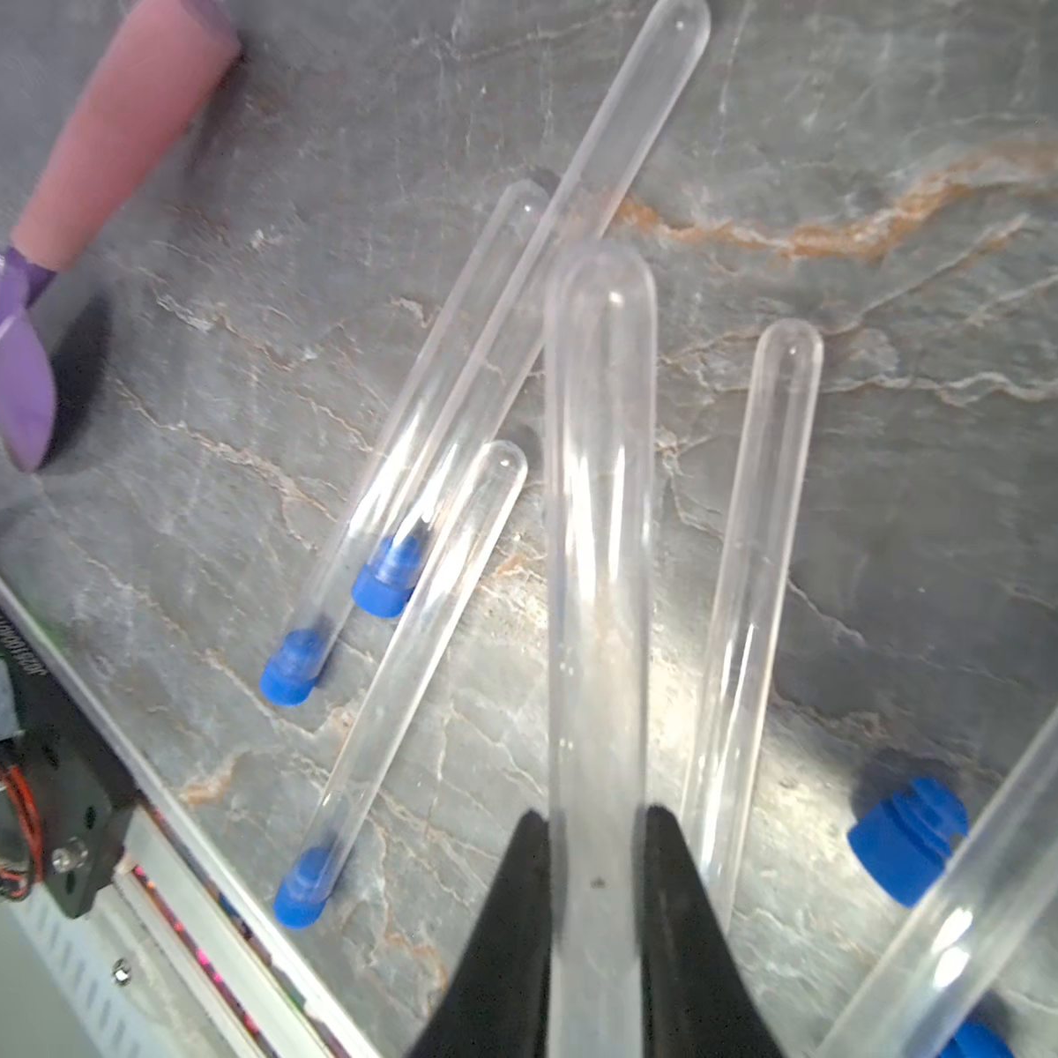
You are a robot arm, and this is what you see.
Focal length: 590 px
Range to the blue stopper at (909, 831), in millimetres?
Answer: The blue stopper at (909, 831) sits about 115 millimetres away.
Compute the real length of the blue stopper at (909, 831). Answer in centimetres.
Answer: Approximately 2 centimetres.
